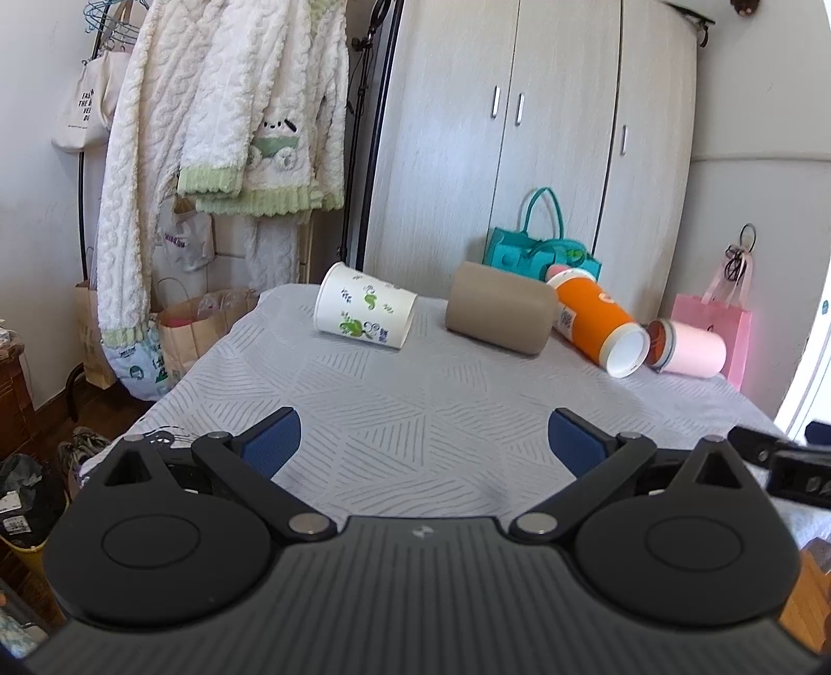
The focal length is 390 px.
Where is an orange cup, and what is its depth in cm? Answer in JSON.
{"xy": [598, 327], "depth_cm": 37.4}
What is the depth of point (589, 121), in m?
0.970
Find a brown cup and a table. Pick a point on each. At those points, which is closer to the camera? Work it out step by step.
Brown cup: pixel (499, 315), depth ≈ 37.0 cm
Table: pixel (415, 416), depth ≈ 26.0 cm
Comparison: 26.0 < 37.0
Answer: table
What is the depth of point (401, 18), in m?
0.827
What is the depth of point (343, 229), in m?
1.222
